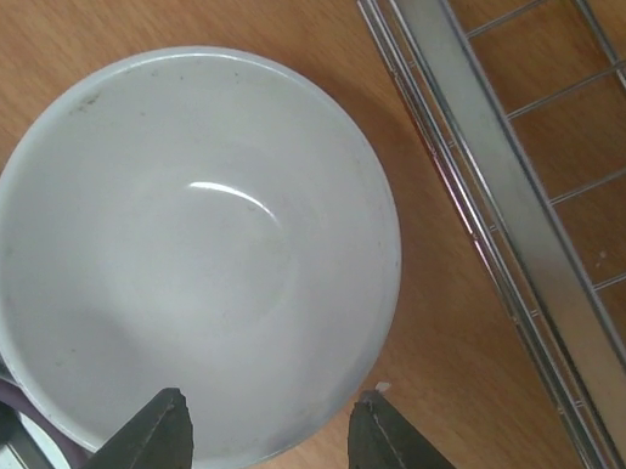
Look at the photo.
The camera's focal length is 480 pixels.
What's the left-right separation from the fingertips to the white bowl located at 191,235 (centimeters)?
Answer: 3.0 cm left
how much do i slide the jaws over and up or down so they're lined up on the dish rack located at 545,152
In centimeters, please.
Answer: 10.1 cm right, 2.7 cm up
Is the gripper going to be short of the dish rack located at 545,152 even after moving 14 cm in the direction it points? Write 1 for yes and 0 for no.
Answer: 0
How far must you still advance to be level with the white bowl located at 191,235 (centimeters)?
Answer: 8.9 cm
